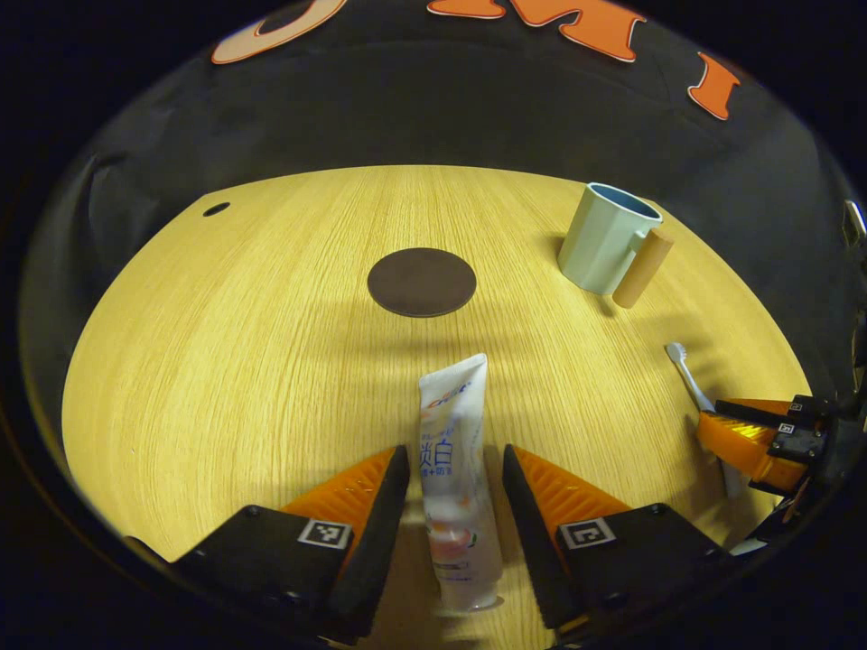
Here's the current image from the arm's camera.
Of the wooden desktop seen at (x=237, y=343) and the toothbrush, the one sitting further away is the toothbrush.
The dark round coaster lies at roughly 22 cm from the camera.
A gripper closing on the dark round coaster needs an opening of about 9 cm.
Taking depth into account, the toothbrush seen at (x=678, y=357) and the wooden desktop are 35 cm apart.
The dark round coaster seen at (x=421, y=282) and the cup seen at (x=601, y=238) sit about 15 cm from each other.
